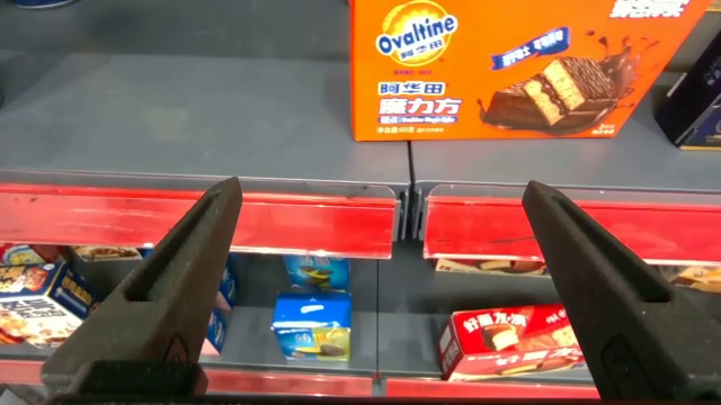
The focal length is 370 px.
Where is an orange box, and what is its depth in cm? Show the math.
Position in the image: (512, 68)
Edges: (353, 70), (661, 70)
Span in pixels = 661 - 353 = 308 px
Real span ≈ 18.9 cm
Depth = focal length * real span / span in pixels = 370 * 18.9 / 308 = 22.7 cm
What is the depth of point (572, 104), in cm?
24.6
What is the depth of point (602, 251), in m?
0.09
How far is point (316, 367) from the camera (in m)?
0.54
